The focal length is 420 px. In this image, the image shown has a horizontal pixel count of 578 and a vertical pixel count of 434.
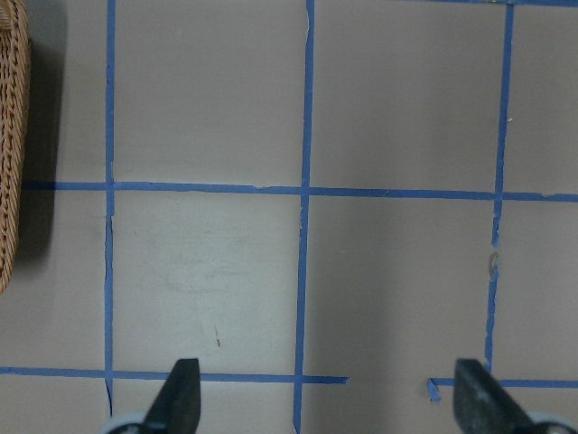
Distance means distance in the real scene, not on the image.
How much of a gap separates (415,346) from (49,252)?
0.47 meters

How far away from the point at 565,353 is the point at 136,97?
24.79 inches

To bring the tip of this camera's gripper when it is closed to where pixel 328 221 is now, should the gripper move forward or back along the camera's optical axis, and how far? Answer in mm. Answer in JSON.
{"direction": "forward", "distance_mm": 362}

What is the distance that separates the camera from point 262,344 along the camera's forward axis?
1.739 ft

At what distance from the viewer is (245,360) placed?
1.742 feet

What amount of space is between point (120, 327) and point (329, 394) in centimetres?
27.7

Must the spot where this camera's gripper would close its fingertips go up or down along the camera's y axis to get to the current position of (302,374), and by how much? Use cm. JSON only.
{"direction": "down", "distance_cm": 14.1}

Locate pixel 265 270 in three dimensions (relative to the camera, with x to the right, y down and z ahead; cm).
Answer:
(-3.2, 6.5, 52.5)

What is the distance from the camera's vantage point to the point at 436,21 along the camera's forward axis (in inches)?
20.04

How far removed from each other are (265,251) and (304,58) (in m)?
0.24

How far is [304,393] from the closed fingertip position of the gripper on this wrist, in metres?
0.41

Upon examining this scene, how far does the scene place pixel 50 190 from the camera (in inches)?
20.32

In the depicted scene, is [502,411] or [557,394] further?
[557,394]

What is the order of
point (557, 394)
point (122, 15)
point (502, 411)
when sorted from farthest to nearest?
point (557, 394), point (122, 15), point (502, 411)

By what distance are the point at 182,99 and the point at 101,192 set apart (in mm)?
152

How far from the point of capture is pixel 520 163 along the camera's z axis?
52.0cm

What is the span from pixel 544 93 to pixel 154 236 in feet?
1.68

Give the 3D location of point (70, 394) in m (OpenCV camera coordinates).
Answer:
(-0.281, 0.224, 0.532)

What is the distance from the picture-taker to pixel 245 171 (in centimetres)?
51.8

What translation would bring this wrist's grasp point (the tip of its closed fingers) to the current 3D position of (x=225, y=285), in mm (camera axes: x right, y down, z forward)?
(-95, 26, 365)

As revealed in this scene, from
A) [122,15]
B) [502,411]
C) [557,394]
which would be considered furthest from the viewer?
[557,394]

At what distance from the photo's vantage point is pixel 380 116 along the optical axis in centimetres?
51.5

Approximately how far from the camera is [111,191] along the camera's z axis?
0.52 meters

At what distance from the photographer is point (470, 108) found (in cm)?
51.5

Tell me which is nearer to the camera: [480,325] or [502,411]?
[502,411]

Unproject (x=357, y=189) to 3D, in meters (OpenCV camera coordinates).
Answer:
(0.082, -0.036, 0.520)

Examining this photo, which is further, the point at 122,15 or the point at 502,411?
the point at 122,15
